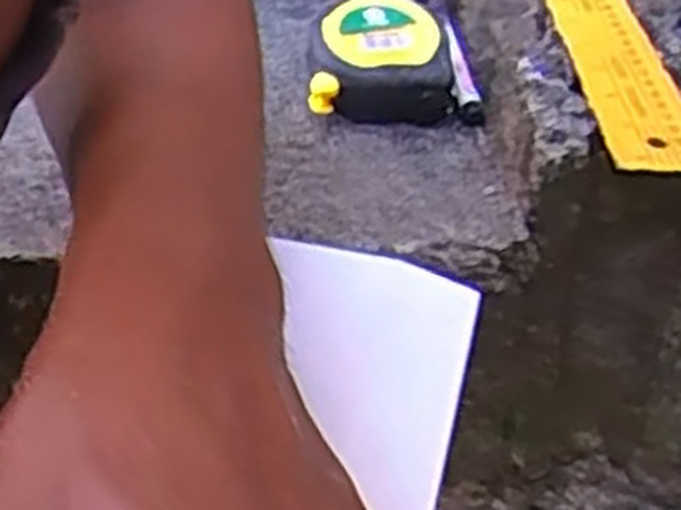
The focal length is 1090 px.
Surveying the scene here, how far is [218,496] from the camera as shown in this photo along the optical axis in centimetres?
21.0

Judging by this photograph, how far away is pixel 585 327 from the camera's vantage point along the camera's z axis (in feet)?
1.763

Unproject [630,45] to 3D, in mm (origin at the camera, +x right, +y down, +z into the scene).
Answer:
(129, -95, 524)

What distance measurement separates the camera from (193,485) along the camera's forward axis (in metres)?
0.209

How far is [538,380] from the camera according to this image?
0.530m

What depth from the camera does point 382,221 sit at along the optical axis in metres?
0.484

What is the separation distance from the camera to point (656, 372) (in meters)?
0.542

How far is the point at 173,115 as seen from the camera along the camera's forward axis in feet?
0.920

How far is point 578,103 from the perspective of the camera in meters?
0.479

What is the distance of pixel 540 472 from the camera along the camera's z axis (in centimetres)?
56.7

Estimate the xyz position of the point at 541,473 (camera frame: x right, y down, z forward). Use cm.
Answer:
(9.9, 11.1, 56.8)
